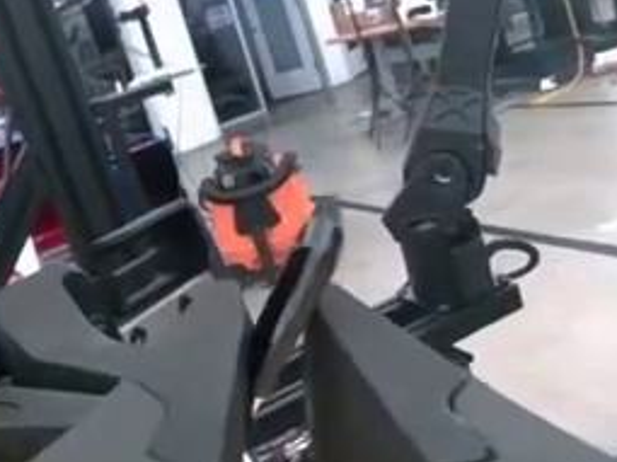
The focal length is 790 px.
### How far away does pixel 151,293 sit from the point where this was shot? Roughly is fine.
23 centimeters

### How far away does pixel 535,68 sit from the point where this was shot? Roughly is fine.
486 centimeters

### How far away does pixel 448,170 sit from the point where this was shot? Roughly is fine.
57 centimeters

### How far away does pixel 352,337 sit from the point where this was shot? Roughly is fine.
9 centimeters

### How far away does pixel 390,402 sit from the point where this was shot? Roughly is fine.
7 centimeters

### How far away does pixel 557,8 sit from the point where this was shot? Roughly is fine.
478 centimeters

